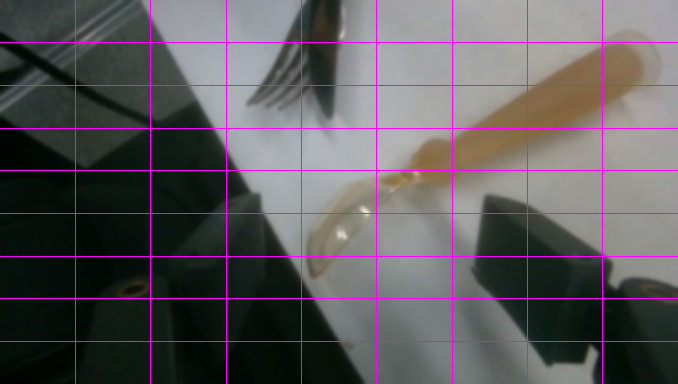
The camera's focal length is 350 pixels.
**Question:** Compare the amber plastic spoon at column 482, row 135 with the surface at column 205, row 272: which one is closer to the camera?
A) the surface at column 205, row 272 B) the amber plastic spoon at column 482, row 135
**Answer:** A)

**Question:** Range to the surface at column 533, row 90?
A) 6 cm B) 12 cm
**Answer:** B)

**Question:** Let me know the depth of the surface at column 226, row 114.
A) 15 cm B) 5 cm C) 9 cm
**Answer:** A)

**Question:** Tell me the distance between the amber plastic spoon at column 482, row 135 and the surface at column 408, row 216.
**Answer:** 4 cm

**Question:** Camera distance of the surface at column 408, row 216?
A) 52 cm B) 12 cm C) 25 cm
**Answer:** B)

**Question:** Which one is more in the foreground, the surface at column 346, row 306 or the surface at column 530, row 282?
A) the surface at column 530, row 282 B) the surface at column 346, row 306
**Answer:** A)

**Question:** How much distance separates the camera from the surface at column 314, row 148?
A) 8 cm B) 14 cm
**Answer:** B)

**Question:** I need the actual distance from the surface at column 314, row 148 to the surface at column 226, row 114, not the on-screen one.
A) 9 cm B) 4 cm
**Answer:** B)

